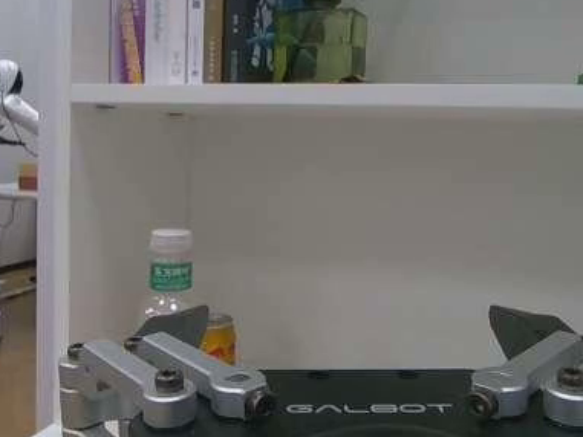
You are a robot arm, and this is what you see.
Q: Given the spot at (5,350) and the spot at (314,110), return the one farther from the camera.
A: The spot at (5,350) is the farther one.
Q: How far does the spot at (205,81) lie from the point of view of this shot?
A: I'd estimate 0.600m.
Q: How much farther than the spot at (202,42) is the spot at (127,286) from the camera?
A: Just about 0.114m.
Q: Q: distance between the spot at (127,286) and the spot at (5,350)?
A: I get 2.687m.
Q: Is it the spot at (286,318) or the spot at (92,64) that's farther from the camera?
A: The spot at (286,318) is farther.
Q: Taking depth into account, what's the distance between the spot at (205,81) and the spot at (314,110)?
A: Around 0.114m, point to point.
